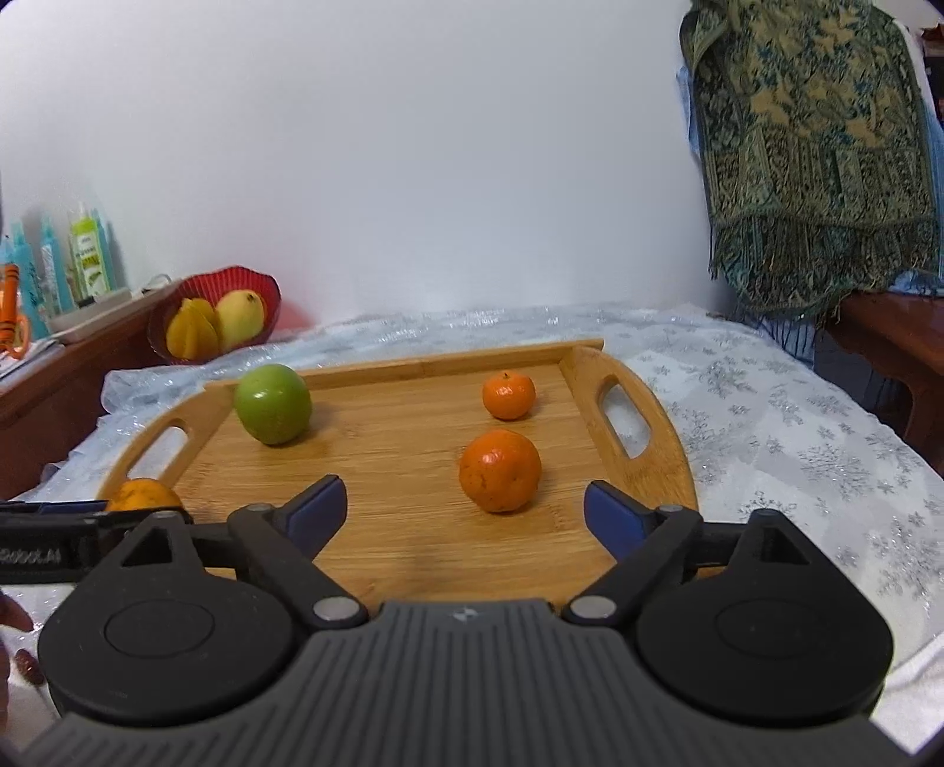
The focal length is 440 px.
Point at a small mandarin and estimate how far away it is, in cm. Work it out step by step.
Position in the image: (509, 396)
Opposite edges: (482, 396), (536, 396)
Span in the image = 536 − 482 = 54 px
Physical span ≈ 3.7 cm
Distance from the camera = focal length × physical span / span in the image = 440 × 3.7 / 54 = 30.1 cm
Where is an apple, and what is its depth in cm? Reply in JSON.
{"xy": [273, 403], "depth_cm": 28.6}
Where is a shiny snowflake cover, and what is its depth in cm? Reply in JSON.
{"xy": [797, 425], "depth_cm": 26.7}
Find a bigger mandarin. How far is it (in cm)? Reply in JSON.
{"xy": [500, 471], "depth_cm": 20.8}
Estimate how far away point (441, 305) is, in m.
0.72
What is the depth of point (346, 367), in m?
0.38
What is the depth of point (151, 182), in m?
0.62
